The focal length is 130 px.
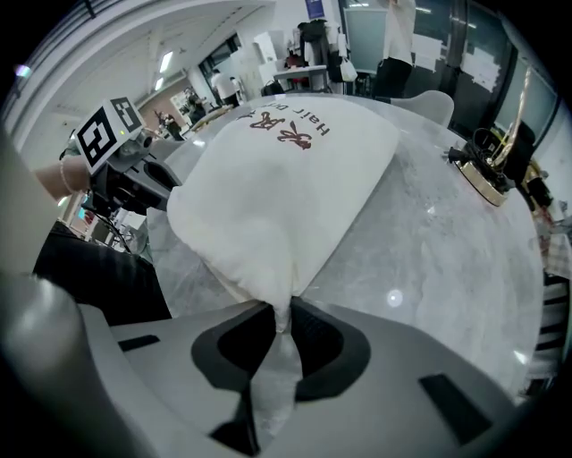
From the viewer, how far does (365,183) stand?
132mm

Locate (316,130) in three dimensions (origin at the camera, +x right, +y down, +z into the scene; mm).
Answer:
(33, -106, 118)

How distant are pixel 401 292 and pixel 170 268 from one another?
27.5cm

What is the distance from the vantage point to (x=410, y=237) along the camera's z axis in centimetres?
10.8

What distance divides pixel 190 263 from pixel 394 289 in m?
0.224

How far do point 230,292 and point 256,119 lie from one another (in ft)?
0.597

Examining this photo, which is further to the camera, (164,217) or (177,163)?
(177,163)

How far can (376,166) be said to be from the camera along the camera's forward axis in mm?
127

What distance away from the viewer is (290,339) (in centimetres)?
9.4

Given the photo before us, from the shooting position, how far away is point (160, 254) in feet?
0.570

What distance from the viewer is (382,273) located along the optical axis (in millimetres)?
103

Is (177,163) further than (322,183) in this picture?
Yes

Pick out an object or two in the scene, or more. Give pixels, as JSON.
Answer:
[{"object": "bag", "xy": [299, 188]}]

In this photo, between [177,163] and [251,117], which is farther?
[177,163]

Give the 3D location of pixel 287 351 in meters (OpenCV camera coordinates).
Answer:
(0.002, 0.098, 0.090)

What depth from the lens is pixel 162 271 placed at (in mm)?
158

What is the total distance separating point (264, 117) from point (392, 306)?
21.8 cm

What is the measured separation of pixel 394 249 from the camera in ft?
0.354
